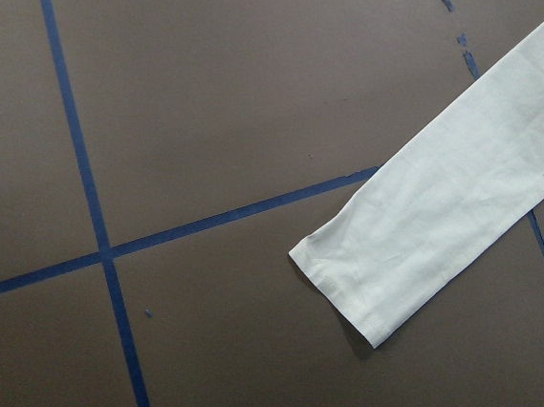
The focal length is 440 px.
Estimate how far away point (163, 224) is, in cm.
40.6
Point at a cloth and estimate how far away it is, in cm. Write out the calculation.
Location: (524, 128)
Endpoints: (447, 108), (539, 201)
Size in the image = √((539 − 447)² + (201 − 108)²) = 131 px
Real size ≈ 13.1 cm
Distance from the camera = focal length × real size ÷ size in the image = 440 × 13.1 ÷ 131 = 44.0 cm
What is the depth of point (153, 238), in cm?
40.4
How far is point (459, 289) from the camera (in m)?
0.422
